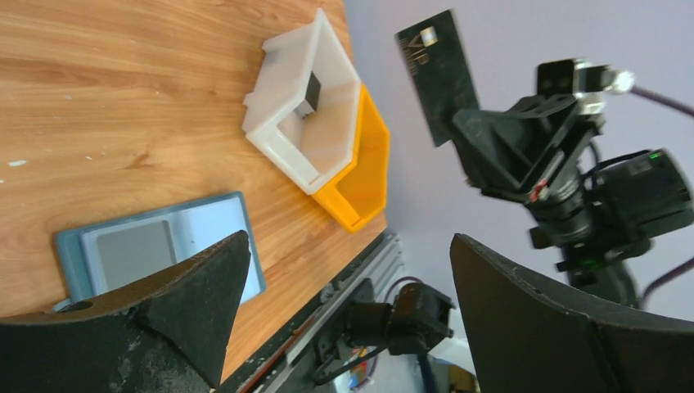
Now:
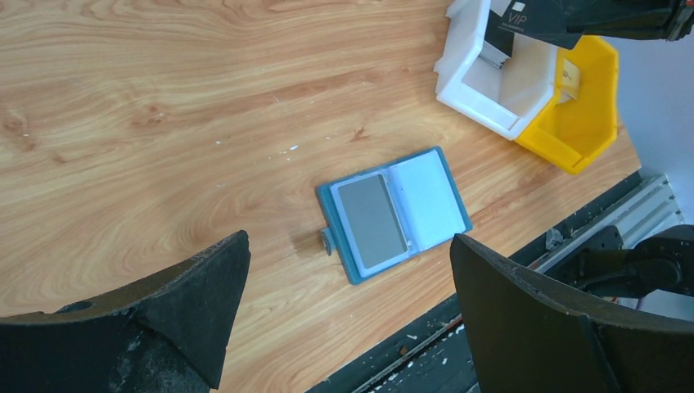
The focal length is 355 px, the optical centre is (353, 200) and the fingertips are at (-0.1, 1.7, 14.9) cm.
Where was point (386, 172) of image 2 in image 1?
[174, 218]
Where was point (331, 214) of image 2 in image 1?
[76, 278]
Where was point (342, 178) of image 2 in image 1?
[105, 223]
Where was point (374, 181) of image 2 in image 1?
[156, 229]
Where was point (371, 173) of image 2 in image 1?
[153, 217]
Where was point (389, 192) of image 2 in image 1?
[175, 246]
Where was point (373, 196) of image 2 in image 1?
[151, 251]
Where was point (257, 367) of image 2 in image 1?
out of view
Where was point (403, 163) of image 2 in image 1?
[197, 208]
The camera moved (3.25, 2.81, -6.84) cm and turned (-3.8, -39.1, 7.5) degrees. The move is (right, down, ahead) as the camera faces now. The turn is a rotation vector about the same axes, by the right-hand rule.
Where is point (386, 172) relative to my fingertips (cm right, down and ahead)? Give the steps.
Match in image 1: (174, 218)
Lens distortion: small
Corrected for the turn = (174, 218) rotated by (3.8, 39.1, -7.5) degrees = (432, 199)
Disparity in x = 432 - 386 = 46 px
Pixels from centre = 432 - 353 = 79 px
Depth = (focal length × move right - pixels from centre × move ahead) / disparity = (355 × 3.25 - 79 × (-6.84)) / 46 = (1153.75 - (-540.36)) / 46 = 1694.11 / 46 = 36.8 cm
Right of the camera = (x - centre x) × depth / focal length = (386 - 353) × 36.8 / 355 = 3.4 cm
Down from the camera = (y - centre y) × depth / focal length = (172 - 200) × 36.8 / 355 = -2.9 cm
Offset = (right, down, depth) - fingertips = (3.4, -2.9, 36.8) - (-0.1, 1.7, 14.9) = (3.5, -4.6, 21.9) cm
If I closed now, would that point be between the fingertips? no
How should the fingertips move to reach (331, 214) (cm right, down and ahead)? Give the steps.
Match in image 1: (76, 278)
Lens distortion: small
Corrected for the turn = (76, 278) rotated by (3.8, 39.1, -7.5) degrees = (369, 253)
Disparity in y = 253 - 214 = 39 px
Pixels from centre = 253 - 200 = 53 px
Depth = (focal length × move down - pixels from centre × move ahead) / disparity = (355 × 2.81 - 53 × (-6.84)) / 39 = (997.55 - (-362.52)) / 39 = 1360.07 / 39 = 34.9 cm
Right of the camera = (x - centre x) × depth / focal length = (331 - 353) × 34.9 / 355 = -2.2 cm
Down from the camera = (y - centre y) × depth / focal length = (214 - 200) × 34.9 / 355 = 1.4 cm
Offset = (right, down, depth) - fingertips = (-2.2, 1.4, 34.9) - (-0.1, 1.7, 14.9) = (-2.1, -0.3, 20.0) cm
If I closed now, would that point be between the fingertips? no
